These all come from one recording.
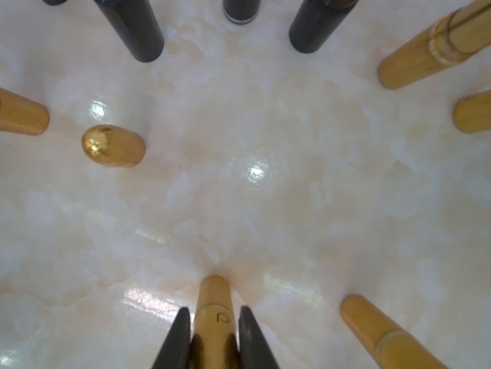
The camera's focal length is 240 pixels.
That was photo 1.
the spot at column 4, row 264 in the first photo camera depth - 4.8 in
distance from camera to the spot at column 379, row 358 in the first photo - 4.5 in
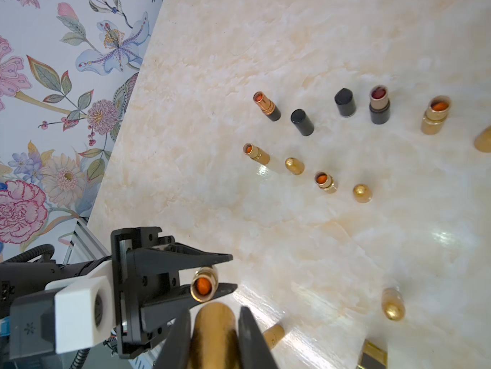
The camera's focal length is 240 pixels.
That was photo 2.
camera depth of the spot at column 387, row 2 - 14.1 in
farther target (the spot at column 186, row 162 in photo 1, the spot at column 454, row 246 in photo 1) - the spot at column 454, row 246 in photo 1
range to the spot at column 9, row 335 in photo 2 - 5.4 in
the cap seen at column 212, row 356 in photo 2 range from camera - 2.9 in
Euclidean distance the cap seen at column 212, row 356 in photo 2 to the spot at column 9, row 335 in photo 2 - 6.4 in
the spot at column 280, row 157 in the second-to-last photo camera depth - 5.5 in
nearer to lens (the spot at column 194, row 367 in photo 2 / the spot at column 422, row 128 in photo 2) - the spot at column 194, row 367 in photo 2
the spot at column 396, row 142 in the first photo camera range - 5.8 in
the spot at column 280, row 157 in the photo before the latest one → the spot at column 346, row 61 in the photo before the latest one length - 2.4 in
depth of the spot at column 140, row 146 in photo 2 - 22.4 in
